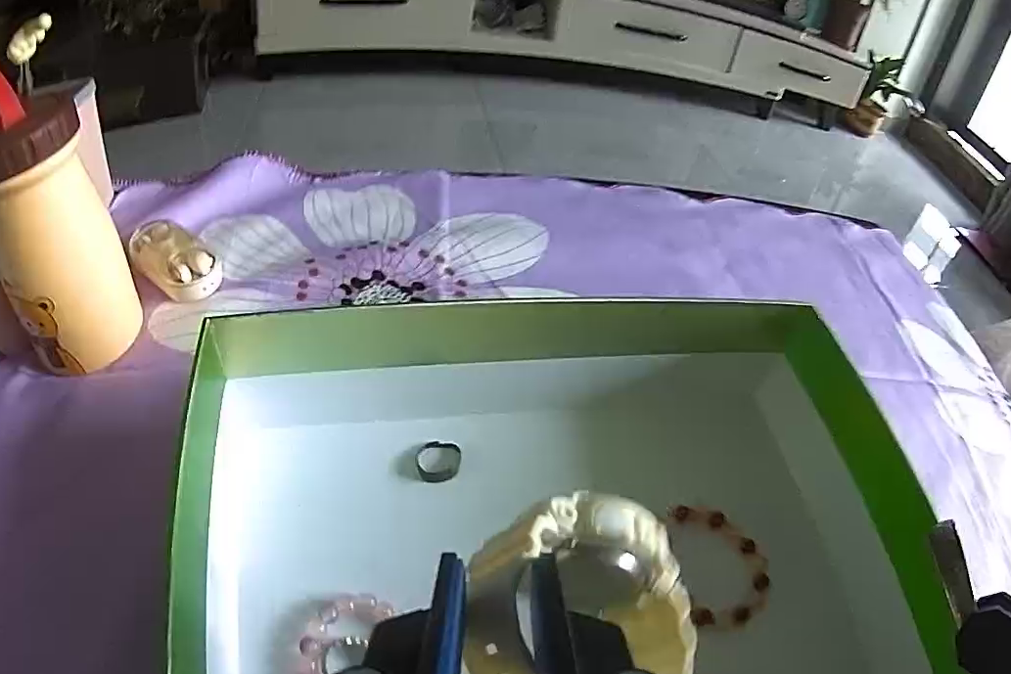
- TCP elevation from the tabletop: 104 mm
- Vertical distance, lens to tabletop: 228 mm
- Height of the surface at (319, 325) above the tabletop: 66 mm
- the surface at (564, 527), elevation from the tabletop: 115 mm
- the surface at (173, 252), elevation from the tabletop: 16 mm
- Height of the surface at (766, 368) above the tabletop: 30 mm
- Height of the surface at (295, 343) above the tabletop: 57 mm
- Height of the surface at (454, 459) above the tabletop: 0 mm
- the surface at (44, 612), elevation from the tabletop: 0 mm
